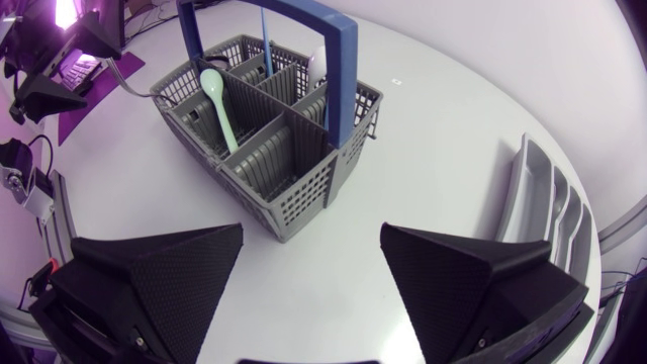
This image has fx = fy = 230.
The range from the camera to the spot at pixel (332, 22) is 93 mm.
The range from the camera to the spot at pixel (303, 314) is 202 mm.
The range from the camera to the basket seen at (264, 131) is 188 mm.
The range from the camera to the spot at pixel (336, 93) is 124 mm.
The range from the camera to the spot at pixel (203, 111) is 227 mm.
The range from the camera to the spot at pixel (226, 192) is 274 mm.
